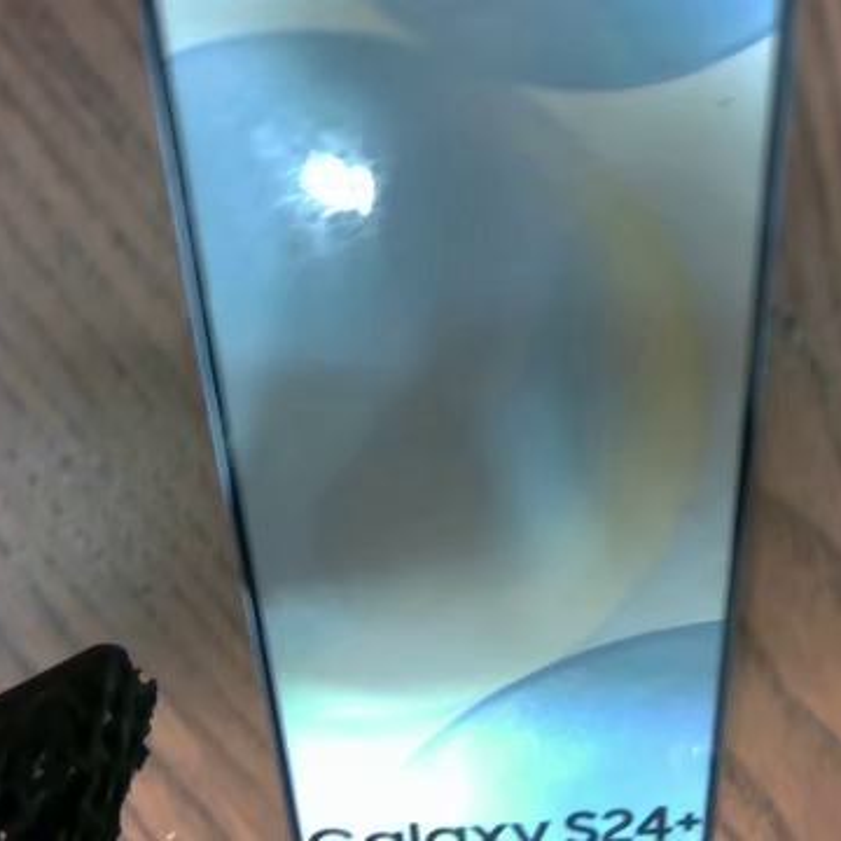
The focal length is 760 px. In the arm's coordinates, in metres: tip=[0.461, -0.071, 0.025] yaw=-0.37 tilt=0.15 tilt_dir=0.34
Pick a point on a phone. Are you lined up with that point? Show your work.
Phone: pixel (477, 171)
Where the gripper would land: (491, 593)
Gap right in the picture ~ -0.002 m
Gap up in the picture ~ 0.060 m
Picture right, in the arm's axes = (cos(yaw), sin(yaw)) = (cos(-0.37), sin(-0.37)) = (0.932, -0.362)
Picture up, in the arm's axes = (-sin(yaw), cos(yaw)) = (0.362, 0.932)
Move = gap right * picture right + gap up * picture up = -0.002 * (0.932, -0.362) + 0.060 * (0.362, 0.932) = (0.020, 0.057) m
New position = tip + move = (0.461, -0.071) + (0.020, 0.057) = (0.481, -0.014) m
Distance to move = sqrt(0.020**2 + 0.057**2) = 0.060 m
Lined up (within 0.02 m)? 0.060 >= 0.02, so no
